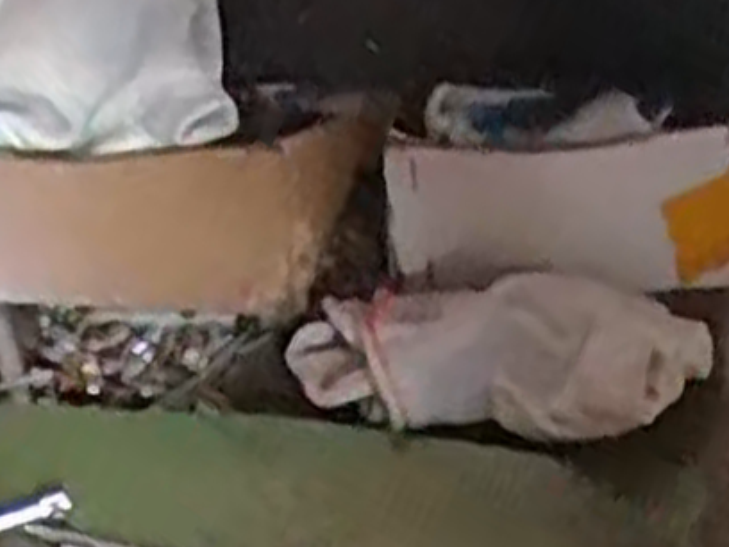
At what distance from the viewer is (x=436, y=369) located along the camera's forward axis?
0.427m

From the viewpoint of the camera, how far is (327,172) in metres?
0.463

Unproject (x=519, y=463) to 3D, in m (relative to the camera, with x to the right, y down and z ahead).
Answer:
(0.045, 0.056, 0.412)

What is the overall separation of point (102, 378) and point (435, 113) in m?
0.137

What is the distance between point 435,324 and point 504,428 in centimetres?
3.8

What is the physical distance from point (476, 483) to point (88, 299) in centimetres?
15.3

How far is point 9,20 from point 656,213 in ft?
0.689

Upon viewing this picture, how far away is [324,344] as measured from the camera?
1.499ft

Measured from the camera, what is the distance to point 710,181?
17.99 inches

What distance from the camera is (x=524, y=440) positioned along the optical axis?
421mm

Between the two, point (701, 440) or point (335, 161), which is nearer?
point (701, 440)

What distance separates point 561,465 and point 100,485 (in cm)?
13.5

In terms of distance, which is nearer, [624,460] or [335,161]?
[624,460]

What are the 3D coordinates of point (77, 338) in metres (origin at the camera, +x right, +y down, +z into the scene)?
(-0.094, 0.022, 0.483)

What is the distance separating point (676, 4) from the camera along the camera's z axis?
0.450 metres

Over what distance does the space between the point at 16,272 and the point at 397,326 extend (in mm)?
132

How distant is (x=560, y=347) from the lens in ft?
1.380

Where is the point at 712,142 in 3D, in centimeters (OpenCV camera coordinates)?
(11.2, -4.3, 45.1)

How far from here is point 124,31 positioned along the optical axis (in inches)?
16.85

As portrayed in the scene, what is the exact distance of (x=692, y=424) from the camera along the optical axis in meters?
0.418
